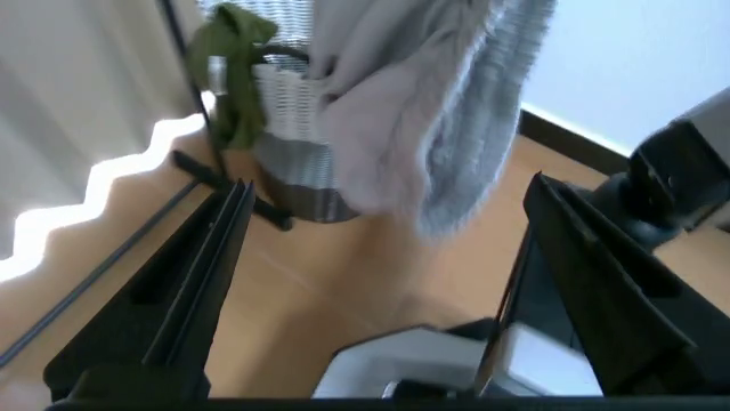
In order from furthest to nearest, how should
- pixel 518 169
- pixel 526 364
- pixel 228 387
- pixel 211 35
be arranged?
pixel 518 169 → pixel 228 387 → pixel 211 35 → pixel 526 364

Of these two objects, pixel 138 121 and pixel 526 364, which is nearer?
pixel 526 364

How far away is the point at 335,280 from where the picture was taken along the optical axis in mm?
868

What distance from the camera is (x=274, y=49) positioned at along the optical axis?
22.54 inches

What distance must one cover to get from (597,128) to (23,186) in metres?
1.369

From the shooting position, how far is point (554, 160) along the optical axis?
114.7 cm

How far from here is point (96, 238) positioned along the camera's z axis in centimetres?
87.5

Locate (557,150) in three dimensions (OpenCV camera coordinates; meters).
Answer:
(0.587, -0.159, 1.108)

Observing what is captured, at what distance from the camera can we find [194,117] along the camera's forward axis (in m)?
1.085

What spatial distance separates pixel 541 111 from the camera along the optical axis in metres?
1.070

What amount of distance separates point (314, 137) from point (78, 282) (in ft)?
2.050

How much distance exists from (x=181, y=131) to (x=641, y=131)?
121.8 cm

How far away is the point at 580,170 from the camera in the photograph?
1.141m

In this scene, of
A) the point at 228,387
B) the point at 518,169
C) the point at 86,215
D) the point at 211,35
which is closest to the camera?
the point at 211,35

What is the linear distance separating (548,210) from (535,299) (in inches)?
9.32

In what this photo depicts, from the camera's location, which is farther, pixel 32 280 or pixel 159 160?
pixel 159 160

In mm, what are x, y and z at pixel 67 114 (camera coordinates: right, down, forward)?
(-611, -185, 781)

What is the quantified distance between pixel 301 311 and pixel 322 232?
199 millimetres

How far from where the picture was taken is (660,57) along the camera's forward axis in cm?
81.9

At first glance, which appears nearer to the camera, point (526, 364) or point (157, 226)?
point (526, 364)

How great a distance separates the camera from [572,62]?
36.92 inches

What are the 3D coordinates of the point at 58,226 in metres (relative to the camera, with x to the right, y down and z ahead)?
(-0.704, 0.055, 0.872)

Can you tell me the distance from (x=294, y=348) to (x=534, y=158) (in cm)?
87.4
